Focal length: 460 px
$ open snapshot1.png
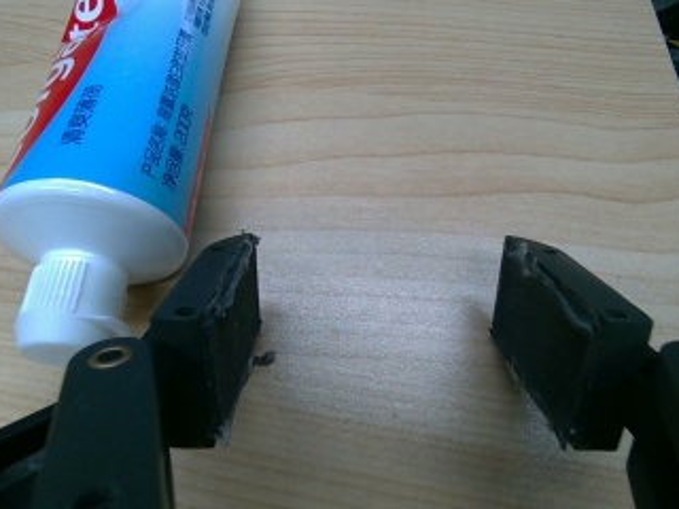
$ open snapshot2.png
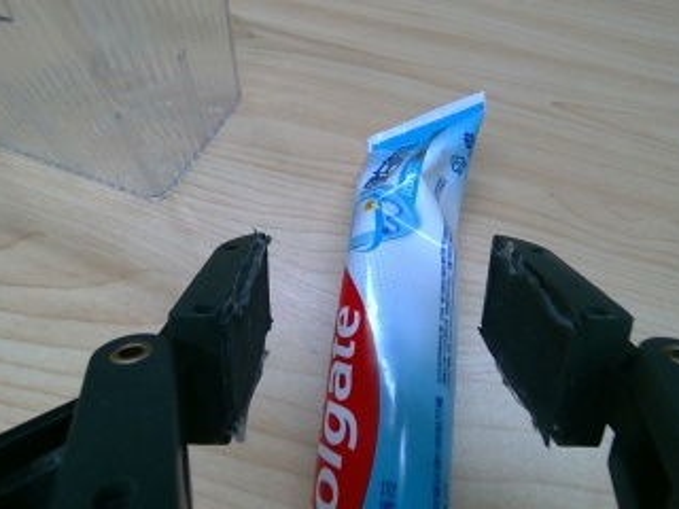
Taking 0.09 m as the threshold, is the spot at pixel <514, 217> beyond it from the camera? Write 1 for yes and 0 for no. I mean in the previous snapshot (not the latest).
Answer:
1
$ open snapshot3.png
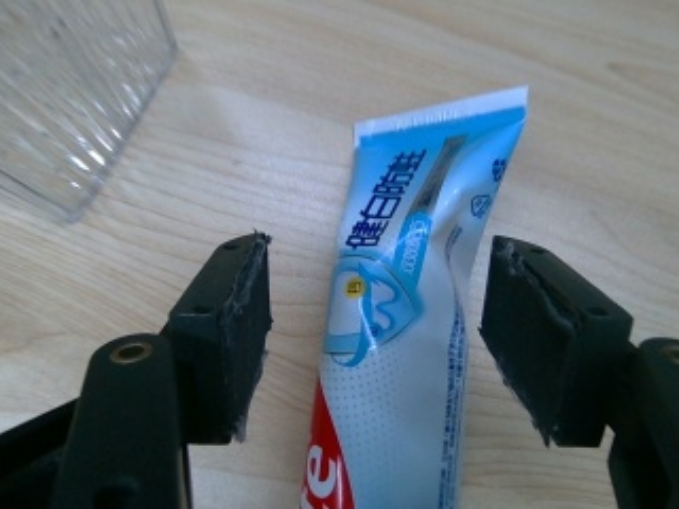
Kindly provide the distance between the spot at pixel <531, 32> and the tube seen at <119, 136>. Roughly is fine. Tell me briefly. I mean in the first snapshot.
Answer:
Straight line: 0.14 m.
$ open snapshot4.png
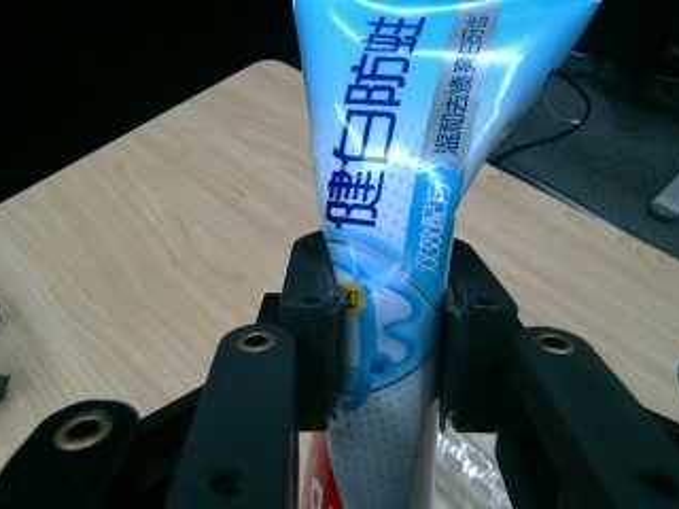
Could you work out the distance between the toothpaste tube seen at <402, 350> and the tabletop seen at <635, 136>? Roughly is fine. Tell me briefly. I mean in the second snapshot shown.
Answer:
Approximately 0.18 m.
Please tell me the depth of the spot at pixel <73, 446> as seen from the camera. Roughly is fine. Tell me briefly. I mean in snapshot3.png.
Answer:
Roughly 0.05 m from the viewpoint.
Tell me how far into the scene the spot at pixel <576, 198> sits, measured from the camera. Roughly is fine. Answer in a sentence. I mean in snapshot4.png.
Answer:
The spot at pixel <576, 198> sits about 1.24 m away.
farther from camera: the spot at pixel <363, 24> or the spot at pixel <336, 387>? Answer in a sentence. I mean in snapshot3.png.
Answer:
The spot at pixel <363, 24> is more distant.
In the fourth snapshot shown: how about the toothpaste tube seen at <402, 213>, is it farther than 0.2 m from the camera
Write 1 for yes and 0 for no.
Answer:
0
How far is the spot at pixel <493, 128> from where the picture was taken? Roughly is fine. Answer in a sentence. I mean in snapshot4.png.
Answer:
I'd say 0.08 m.
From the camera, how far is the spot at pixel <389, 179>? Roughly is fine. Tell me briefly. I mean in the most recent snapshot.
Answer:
0.08 m.
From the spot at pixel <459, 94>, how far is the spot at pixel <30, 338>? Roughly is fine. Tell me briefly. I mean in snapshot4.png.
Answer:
Looks like 0.38 m.
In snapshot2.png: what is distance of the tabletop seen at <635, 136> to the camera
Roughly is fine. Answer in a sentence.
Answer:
The depth is 0.23 m.
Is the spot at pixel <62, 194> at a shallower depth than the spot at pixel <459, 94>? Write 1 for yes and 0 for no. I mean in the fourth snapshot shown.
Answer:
0
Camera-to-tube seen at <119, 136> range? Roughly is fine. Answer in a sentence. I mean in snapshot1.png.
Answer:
The camera is 0.09 m from the tube seen at <119, 136>.
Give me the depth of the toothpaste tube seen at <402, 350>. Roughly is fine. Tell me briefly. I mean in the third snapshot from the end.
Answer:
Looks like 0.14 m.
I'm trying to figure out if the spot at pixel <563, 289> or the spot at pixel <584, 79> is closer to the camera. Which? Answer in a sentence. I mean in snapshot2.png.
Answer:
The spot at pixel <563, 289> sits closer.
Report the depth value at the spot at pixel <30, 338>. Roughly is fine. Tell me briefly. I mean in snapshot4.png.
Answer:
0.35 m.
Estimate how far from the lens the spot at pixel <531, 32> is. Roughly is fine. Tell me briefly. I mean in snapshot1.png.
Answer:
Estimated at 0.16 m.
